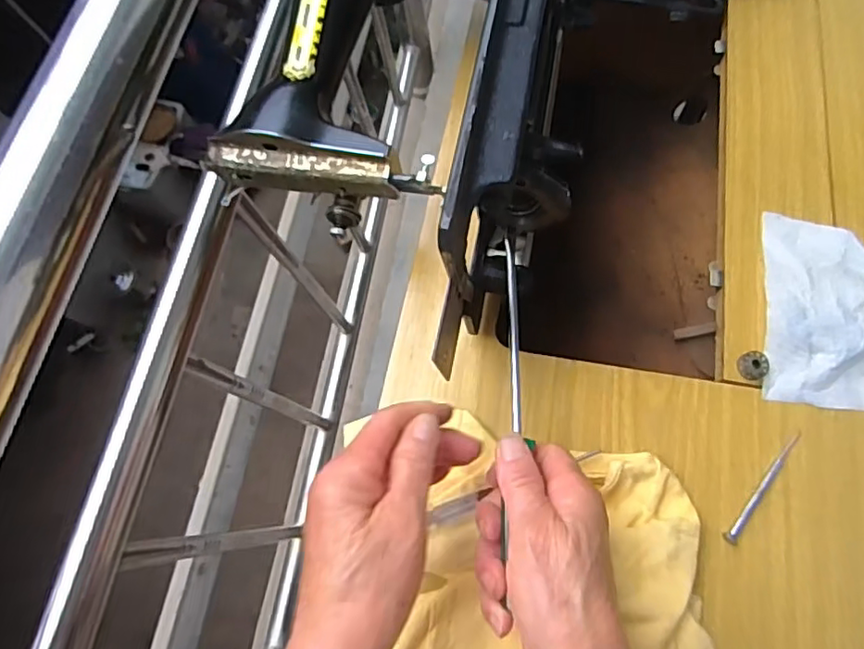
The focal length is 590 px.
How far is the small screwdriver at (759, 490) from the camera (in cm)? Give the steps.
Edge pixels: (799, 435), (727, 542)
True span across the line of sight ≈ 9.3 cm
Span in pixels = √((799 − 727)² + (542 − 435)²) = 129 px
Depth = focal length × true span / span in pixels = 590 × 9.3 / 129 = 42.5 cm
